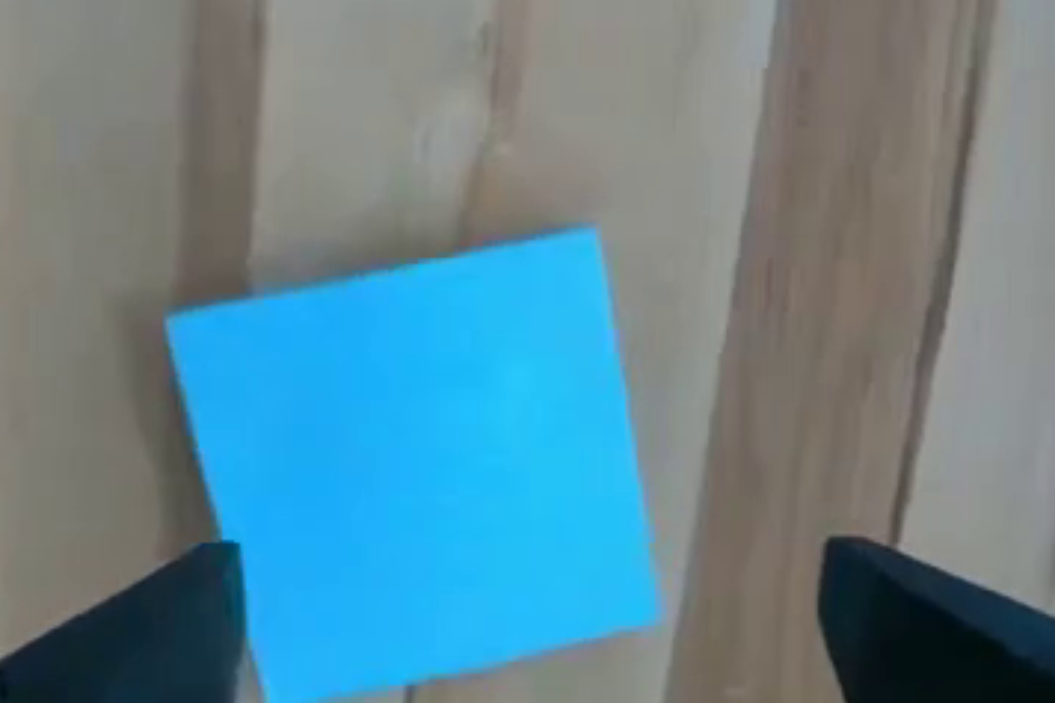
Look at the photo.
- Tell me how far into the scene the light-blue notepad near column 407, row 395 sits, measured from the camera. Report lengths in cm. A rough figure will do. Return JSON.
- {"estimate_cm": 17}
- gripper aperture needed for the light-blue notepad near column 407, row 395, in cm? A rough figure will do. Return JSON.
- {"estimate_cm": 7}
